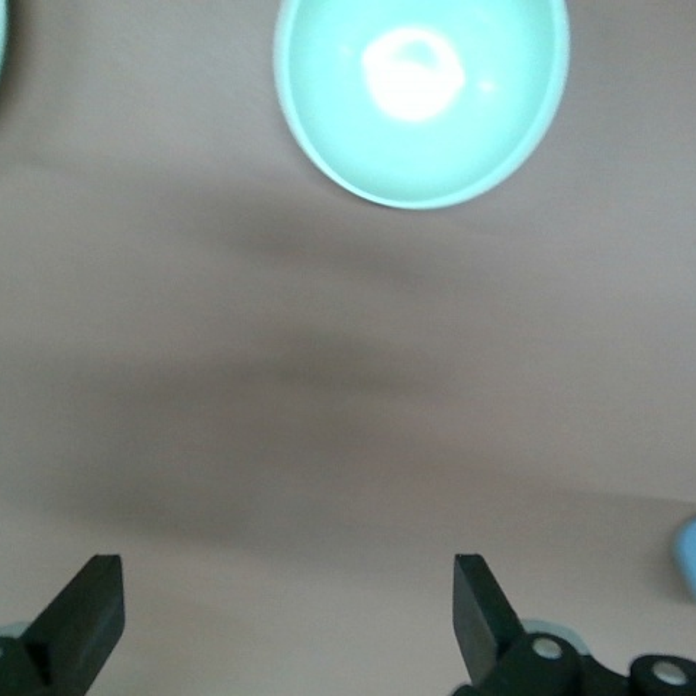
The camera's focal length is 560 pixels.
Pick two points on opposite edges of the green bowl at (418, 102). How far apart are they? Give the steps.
True size ≈ 13.6 cm
Opposite edges: (282, 104), (557, 104)
Apparent size = 557 - 282 = 275 px
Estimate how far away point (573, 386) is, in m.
0.38
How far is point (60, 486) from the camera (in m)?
0.42
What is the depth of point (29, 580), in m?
0.46
